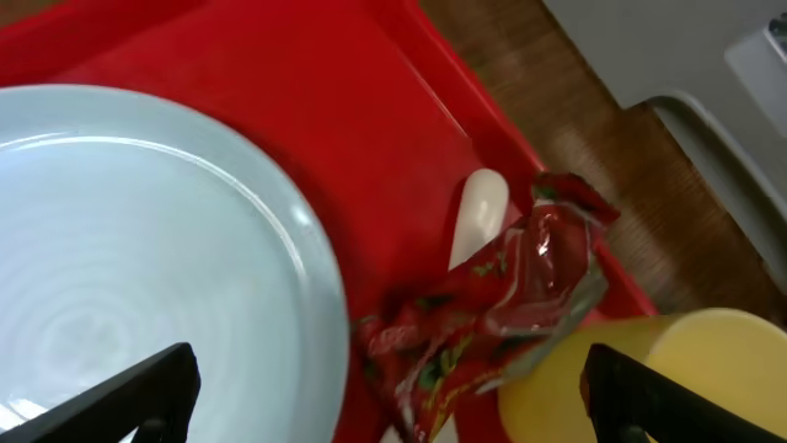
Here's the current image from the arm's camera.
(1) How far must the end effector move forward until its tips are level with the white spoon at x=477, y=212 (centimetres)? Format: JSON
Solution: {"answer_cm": 9.5}
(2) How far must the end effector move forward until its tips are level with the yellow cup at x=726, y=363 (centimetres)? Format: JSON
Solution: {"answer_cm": 2.6}
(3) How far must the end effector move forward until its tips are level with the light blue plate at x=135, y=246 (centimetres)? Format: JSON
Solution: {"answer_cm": 6.3}
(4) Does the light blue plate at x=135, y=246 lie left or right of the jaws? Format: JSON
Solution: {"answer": "left"}
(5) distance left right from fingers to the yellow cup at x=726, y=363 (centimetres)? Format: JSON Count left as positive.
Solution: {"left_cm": -11.0}
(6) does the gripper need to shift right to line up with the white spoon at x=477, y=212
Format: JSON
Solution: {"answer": true}
